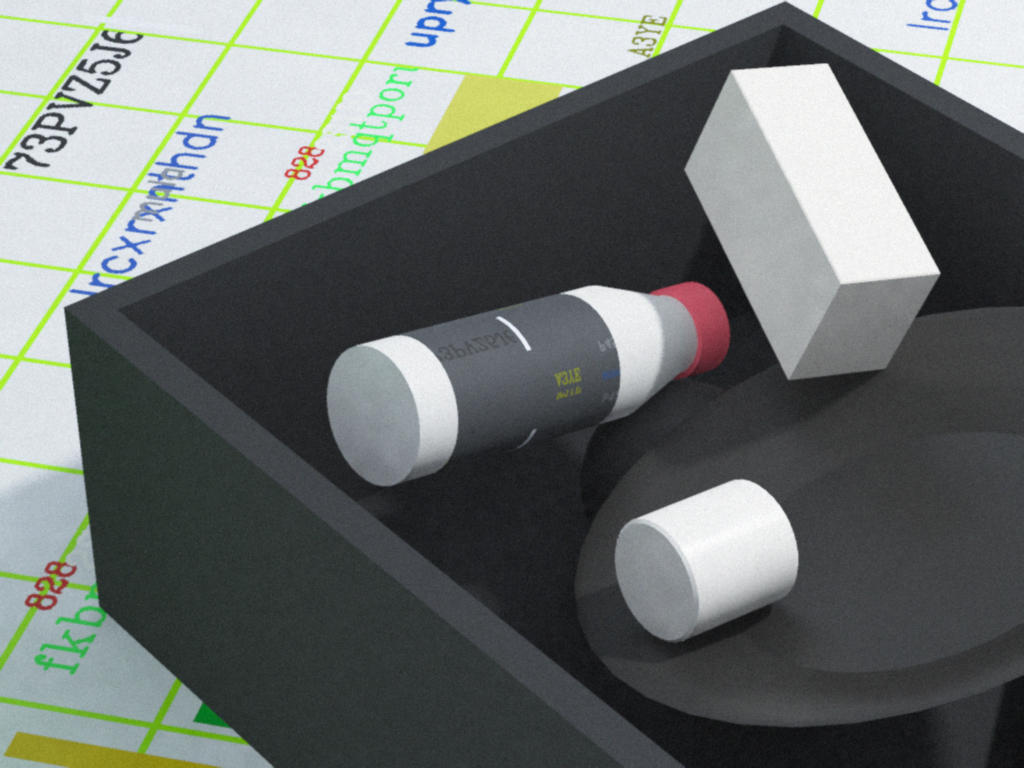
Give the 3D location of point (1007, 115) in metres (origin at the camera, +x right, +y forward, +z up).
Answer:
(0.201, 1.305, 0.109)

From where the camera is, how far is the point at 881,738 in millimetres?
1000

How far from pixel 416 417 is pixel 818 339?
0.433 ft

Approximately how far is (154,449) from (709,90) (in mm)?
257

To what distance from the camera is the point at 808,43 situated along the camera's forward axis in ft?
3.674

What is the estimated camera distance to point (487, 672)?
0.860m

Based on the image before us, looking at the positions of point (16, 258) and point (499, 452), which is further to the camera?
point (16, 258)

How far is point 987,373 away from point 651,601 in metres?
0.144

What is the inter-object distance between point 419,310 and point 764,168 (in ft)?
0.449

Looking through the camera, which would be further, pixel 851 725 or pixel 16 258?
pixel 16 258

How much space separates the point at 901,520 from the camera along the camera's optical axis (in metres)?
0.970

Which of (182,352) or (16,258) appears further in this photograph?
(16,258)

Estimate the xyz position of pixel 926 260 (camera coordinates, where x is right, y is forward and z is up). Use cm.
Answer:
(12.7, 99.0, 3.8)

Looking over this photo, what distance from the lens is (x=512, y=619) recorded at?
1.049 metres

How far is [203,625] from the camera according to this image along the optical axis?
3.279 feet

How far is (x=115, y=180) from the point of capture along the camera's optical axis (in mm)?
1276

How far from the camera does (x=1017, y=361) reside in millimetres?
1003
